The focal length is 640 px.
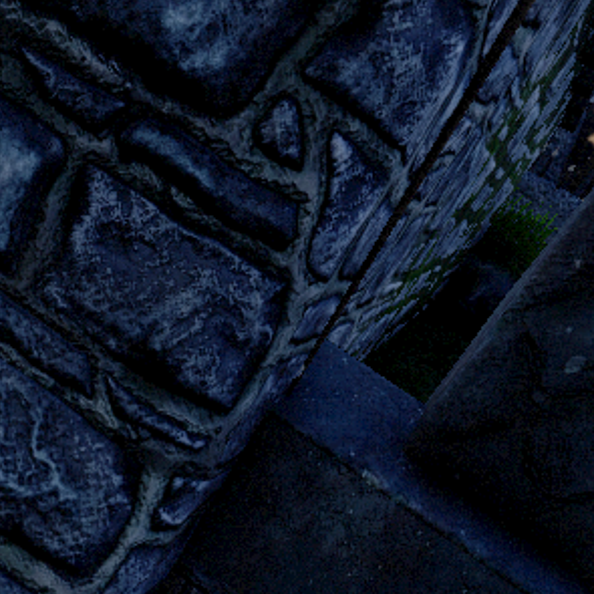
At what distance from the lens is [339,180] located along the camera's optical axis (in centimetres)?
130

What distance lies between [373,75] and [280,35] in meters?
0.18

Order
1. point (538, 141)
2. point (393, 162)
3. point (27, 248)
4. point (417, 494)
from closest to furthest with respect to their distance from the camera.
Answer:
point (393, 162), point (27, 248), point (417, 494), point (538, 141)

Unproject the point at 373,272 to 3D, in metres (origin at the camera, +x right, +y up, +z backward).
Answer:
(0.35, 0.08, -3.18)

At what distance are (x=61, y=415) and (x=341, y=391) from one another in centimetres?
92

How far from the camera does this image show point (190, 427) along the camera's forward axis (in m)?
1.41

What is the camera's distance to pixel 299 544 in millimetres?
1654

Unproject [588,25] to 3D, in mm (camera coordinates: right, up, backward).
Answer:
(1885, 1705, -4889)

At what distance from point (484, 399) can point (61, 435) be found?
111cm

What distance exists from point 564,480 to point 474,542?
1.08 ft

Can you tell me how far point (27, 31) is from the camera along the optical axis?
4.72ft

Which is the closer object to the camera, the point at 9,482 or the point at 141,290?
the point at 141,290

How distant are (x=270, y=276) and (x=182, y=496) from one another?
58cm

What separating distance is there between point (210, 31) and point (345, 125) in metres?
0.31

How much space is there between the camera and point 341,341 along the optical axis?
3.56 meters

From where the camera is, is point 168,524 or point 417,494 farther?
point 417,494

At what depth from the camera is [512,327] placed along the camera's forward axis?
5.74ft

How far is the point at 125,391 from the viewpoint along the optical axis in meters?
1.42

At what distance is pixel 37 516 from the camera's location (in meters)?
1.53

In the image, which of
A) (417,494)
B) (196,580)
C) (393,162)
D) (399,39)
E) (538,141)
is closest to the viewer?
(399,39)

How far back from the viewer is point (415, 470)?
5.89 ft

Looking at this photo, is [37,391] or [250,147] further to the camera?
[37,391]

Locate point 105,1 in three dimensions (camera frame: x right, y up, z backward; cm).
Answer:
(-39, 56, -138)
